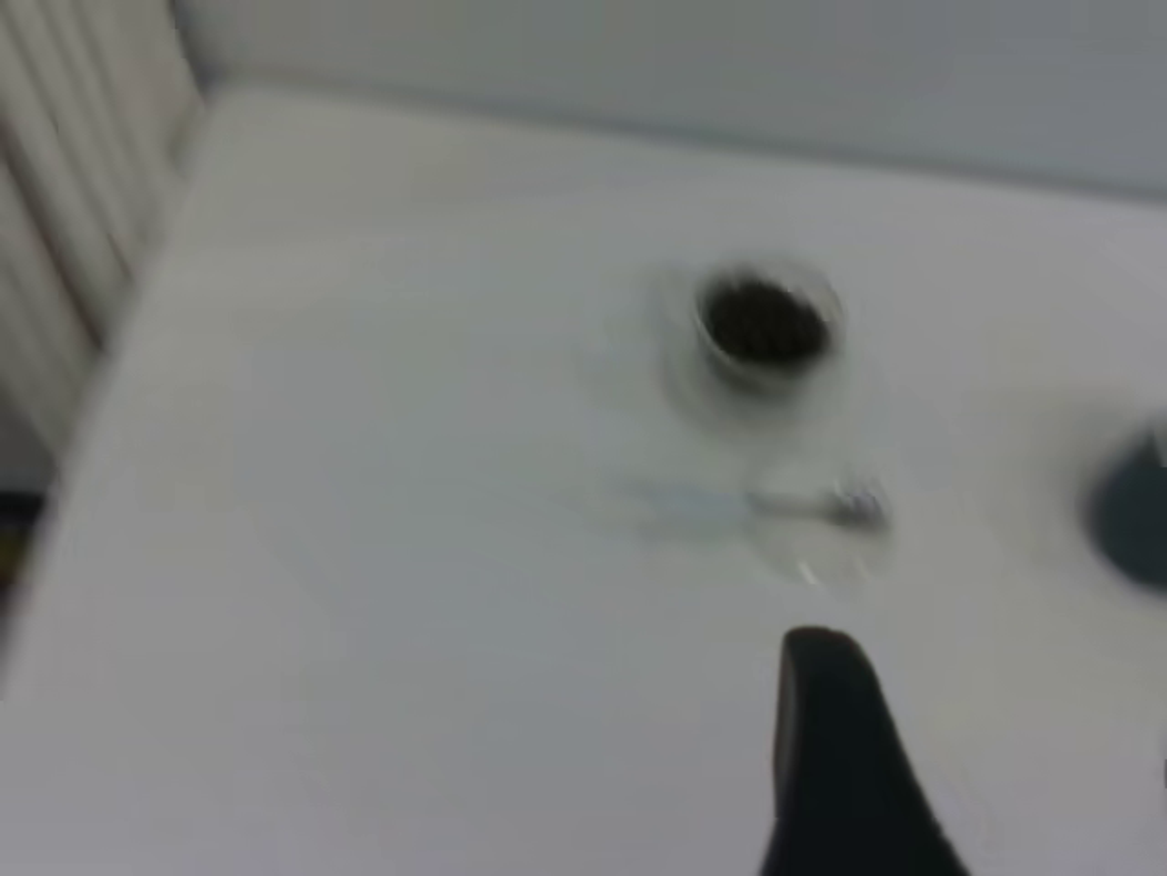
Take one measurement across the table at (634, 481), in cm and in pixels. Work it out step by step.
Real span ≈ 60.0 cm
Opposite edges: (64, 481), (1094, 481)
Apparent span = 1094 - 64 = 1030 px
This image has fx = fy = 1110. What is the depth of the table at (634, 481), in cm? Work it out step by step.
Distance from the camera = focal length * real span / apparent span = 1110 * 60.0 / 1030 = 64.7 cm
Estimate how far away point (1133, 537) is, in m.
0.621
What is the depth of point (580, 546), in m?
0.635
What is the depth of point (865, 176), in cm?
79.4
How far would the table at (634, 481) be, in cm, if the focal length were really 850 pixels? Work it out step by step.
Distance from the camera = focal length * real span / apparent span = 850 * 60.0 / 1030 = 49.5 cm
